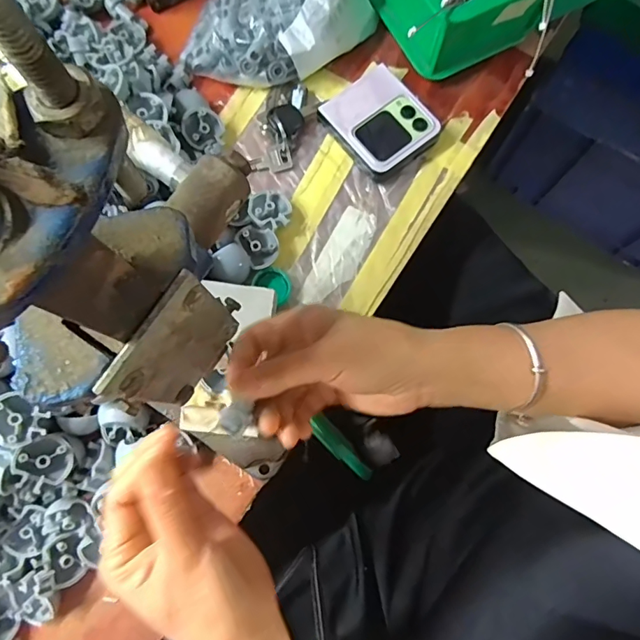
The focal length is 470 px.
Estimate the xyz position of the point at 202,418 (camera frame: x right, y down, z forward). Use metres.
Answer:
(-0.083, 0.070, 0.336)

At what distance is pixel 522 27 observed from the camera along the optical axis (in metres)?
0.45

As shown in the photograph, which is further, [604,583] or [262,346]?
[262,346]

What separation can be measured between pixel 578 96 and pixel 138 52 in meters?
0.88

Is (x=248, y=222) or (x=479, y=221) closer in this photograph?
(x=248, y=222)

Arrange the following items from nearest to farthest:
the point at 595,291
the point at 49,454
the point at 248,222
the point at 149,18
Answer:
the point at 49,454
the point at 248,222
the point at 149,18
the point at 595,291

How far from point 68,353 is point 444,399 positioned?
210 mm

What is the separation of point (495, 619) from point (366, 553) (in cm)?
20.7

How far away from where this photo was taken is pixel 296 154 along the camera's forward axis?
43.9cm

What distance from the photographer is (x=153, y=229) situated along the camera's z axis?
0.17 meters

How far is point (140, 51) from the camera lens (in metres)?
0.45

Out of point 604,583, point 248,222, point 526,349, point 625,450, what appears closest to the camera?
point 604,583

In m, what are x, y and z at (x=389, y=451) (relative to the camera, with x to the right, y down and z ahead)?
(0.062, 0.117, 0.421)

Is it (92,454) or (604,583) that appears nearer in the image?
(604,583)

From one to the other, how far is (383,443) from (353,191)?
228 millimetres

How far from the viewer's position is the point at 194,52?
1.476 feet

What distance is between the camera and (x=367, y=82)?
0.43 meters

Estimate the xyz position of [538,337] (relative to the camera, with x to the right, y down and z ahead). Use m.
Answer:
(0.144, 0.012, 0.311)

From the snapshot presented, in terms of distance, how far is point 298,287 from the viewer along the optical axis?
407 millimetres

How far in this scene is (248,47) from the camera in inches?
16.40

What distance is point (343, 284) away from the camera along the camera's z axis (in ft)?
1.34

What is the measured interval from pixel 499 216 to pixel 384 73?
92.7 cm

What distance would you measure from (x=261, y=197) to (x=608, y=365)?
0.29 meters
